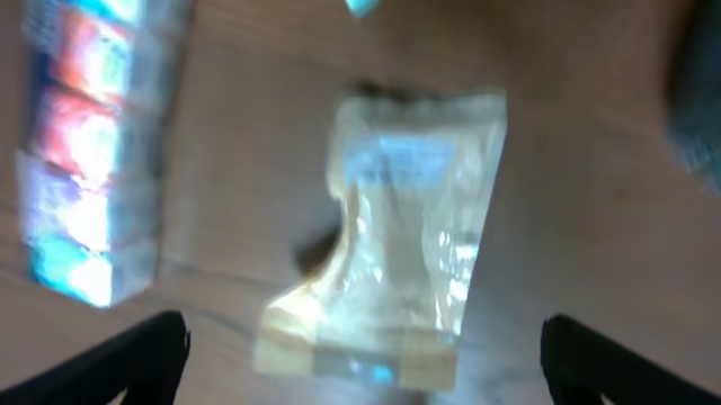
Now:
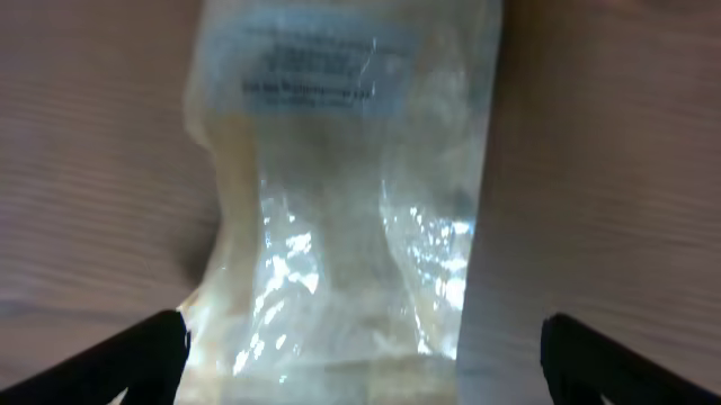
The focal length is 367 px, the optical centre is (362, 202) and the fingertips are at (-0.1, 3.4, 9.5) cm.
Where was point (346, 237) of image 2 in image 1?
[400, 252]
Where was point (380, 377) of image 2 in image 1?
[409, 338]
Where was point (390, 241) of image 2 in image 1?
[425, 258]
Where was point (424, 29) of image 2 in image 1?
[458, 139]
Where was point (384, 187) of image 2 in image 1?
[425, 225]
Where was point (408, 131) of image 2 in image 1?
[443, 194]
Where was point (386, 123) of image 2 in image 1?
[430, 188]
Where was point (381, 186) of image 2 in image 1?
[423, 224]
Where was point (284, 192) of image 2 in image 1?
[371, 226]
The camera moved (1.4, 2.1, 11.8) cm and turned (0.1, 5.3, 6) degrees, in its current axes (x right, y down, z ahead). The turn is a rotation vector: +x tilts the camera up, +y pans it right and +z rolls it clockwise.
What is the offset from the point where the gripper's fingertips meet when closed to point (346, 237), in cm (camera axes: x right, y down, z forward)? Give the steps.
Same point in image 1: (400, 252)
Lens distortion: small
With the camera's turn undone = (400, 252) rotated by (-0.1, -5.3, -6) degrees = (371, 250)
Parallax in x = 371 - 346 = 25 px
Pixels from centre = 371 - 362 = 9 px
Depth = (focal length * move right - pixels from centre * move ahead) / parallax = (367 * 1.4 - 9 * 11.8) / 25 = (513.8 - 106.2) / 25 = 407.6 / 25 = 16.3 cm
Right of the camera = (x - centre x) * depth / focal length = (346 - 362) * 16.3 / 367 = -0.7 cm
Down from the camera = (y - centre y) * depth / focal length = (237 - 202) * 16.3 / 367 = 1.6 cm
From the fingertips = (right, down, depth) - fingertips = (-0.7, 1.6, 16.3) - (-0.1, 3.4, 9.5) = (-0.6, -1.8, 6.8) cm
Between the fingers? no
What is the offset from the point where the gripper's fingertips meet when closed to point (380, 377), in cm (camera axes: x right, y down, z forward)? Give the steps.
Same point in image 1: (409, 338)
Lens distortion: small
With the camera's turn undone = (409, 338) rotated by (-0.1, -5.3, -6) degrees = (389, 334)
Parallax in y = 334 - 377 = -43 px
Pixels from centre = 334 - 202 = 132 px
Depth = (focal length * move down - pixels from centre * move ahead) / parallax = (367 * 2.1 - 132 * 11.8) / (-43) = (770.7 - 1557.6) / (-43) = -786.9 / (-43) = 18.3 cm
Right of the camera = (x - centre x) * depth / focal length = (380 - 362) * 18.3 / 367 = 0.9 cm
Down from the camera = (y - centre y) * depth / focal length = (377 - 202) * 18.3 / 367 = 8.7 cm
From the fingertips = (right, down, depth) - fingertips = (0.9, 8.7, 18.3) - (-0.1, 3.4, 9.5) = (1.0, 5.3, 8.8) cm
Between the fingers? no
